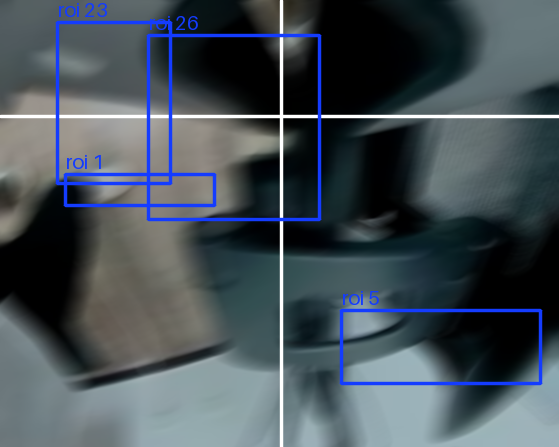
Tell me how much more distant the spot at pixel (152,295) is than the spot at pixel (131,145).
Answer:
~24.2 centimeters
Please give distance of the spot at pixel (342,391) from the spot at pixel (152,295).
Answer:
~128.9 centimeters
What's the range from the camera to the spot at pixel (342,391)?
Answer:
~13.9 centimeters
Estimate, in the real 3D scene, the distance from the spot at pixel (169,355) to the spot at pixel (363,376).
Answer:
~119.8 centimeters
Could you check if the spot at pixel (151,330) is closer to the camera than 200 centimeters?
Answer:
Yep
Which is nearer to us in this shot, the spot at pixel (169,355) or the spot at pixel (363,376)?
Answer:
The spot at pixel (363,376)
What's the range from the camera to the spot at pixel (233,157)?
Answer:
~109.4 centimeters
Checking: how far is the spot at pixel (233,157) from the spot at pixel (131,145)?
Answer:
~45.2 centimeters
